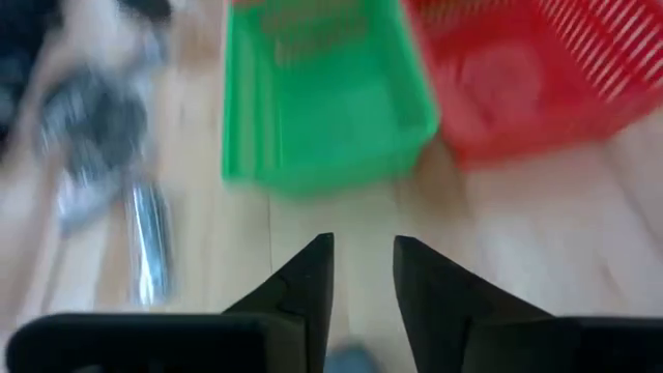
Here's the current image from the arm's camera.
Who's farther from the camera here, the point at (315, 315) or the point at (62, 116)?
The point at (62, 116).
How distant is the point at (338, 266) from the point at (486, 204)? A rough figure will do.
Roughly 0.09 meters.
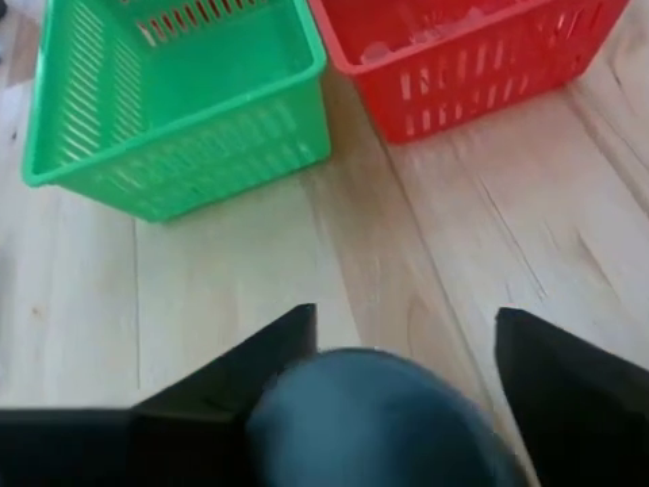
Who's farther from the camera here, the point at (69, 257) or the point at (100, 167)?
The point at (69, 257).
How distant is the point at (262, 449) from the point at (409, 445)? A rough figure will do.
Roughly 0.02 meters.
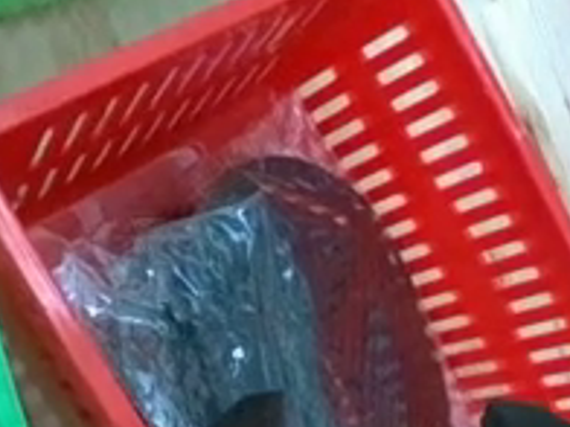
Who's farther from the camera here, the point at (405, 312) or the point at (492, 13)?
The point at (492, 13).
How distant is the point at (295, 114) from the point at (405, 312)? A rough figure will do.
Roughly 0.05 meters.
